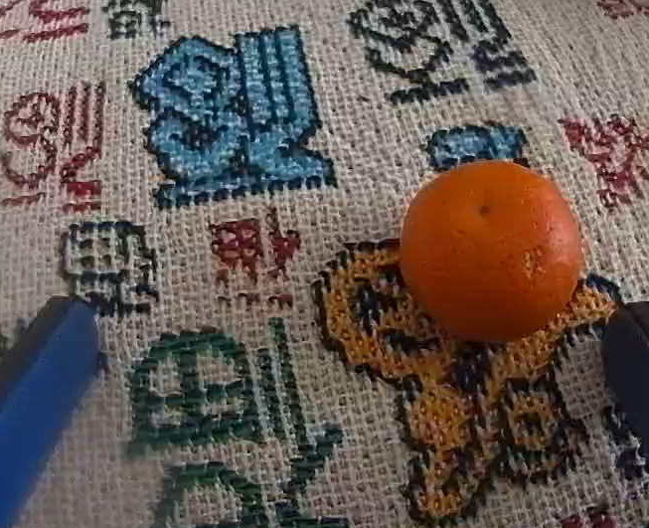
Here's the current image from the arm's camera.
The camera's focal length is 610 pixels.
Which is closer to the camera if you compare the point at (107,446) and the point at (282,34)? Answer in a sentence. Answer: The point at (107,446) is closer.
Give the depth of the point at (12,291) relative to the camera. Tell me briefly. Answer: Looks like 12.2 centimetres.
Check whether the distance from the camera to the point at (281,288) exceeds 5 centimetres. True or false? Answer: True
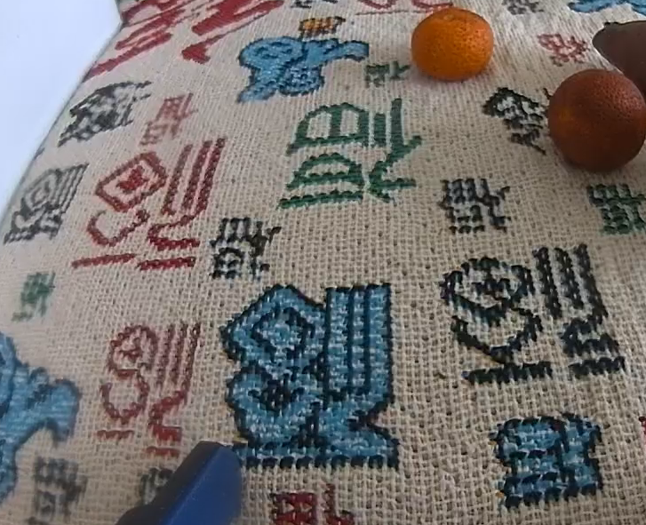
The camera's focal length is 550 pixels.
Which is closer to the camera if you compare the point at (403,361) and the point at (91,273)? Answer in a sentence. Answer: The point at (403,361) is closer.
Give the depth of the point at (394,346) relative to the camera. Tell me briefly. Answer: Looks like 13.0 centimetres.
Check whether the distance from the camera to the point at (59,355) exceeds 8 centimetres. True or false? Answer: True
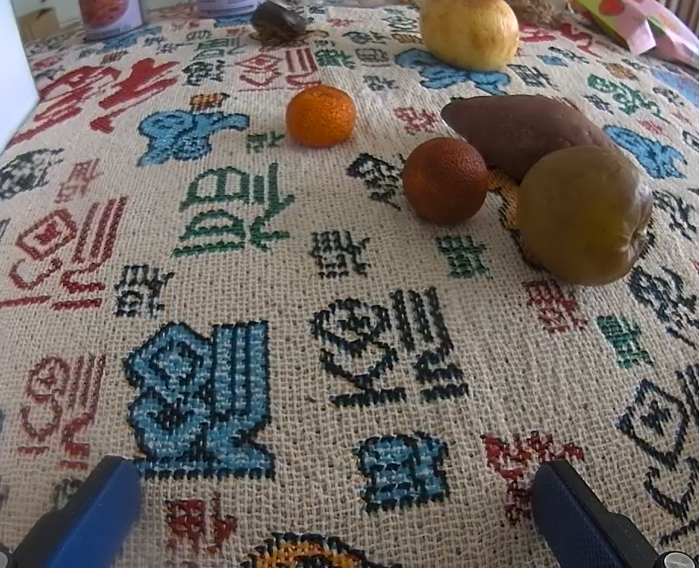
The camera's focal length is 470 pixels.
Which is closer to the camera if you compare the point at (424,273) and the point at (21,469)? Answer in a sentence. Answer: The point at (21,469) is closer.
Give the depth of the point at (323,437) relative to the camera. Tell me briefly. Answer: Looks like 11.6 centimetres.
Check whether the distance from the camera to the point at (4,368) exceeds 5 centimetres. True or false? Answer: True
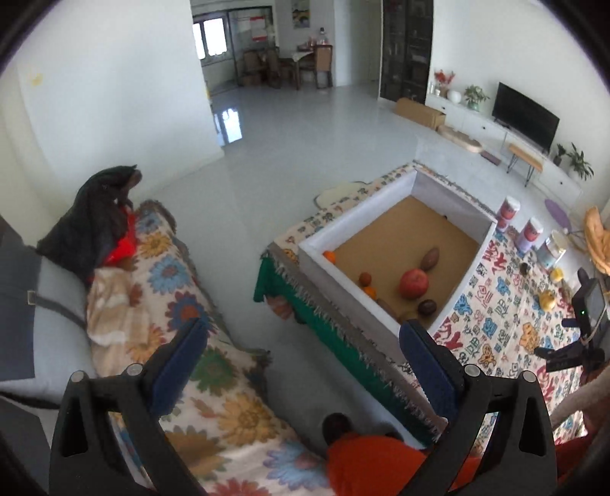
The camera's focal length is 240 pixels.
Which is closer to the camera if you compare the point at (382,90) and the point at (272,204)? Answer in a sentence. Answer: The point at (272,204) is closer.
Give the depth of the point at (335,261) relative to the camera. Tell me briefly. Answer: Looks like 55.9 centimetres.
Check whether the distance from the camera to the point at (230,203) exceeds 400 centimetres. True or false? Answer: False
